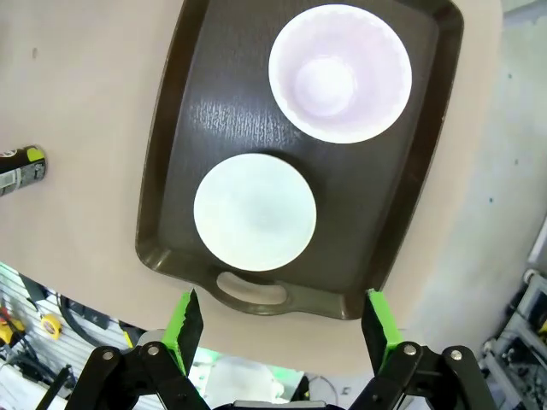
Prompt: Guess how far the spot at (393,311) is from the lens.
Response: 376 mm

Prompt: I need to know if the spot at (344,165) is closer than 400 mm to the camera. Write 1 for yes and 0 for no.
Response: 1

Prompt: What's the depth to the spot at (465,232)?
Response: 1300 mm

